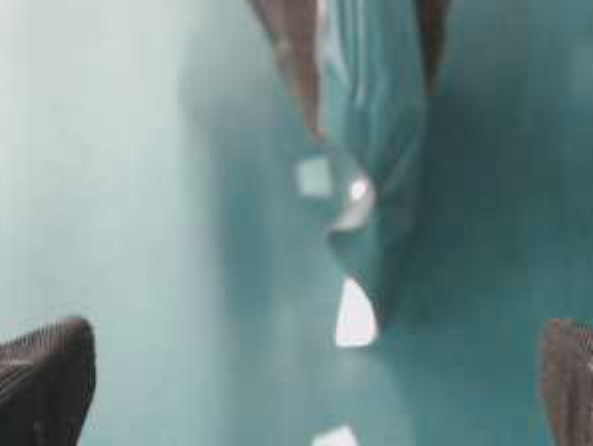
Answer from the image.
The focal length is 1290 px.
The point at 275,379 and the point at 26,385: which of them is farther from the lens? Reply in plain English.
Of the two, the point at 275,379 and the point at 26,385, the farther is the point at 275,379.

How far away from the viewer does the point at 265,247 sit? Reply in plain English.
Seen from the camera, the point at 265,247 lies at a depth of 25.4 centimetres.

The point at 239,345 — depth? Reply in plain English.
The photo places the point at 239,345 at a depth of 24.5 centimetres.

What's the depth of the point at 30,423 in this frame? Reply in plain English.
Relative to the camera, the point at 30,423 sits at a depth of 12.6 centimetres.

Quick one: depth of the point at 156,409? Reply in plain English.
The z-distance from the camera to the point at 156,409 is 23.9 centimetres.

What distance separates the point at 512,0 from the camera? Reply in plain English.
Looking through the camera, the point at 512,0 is about 27.5 centimetres away.

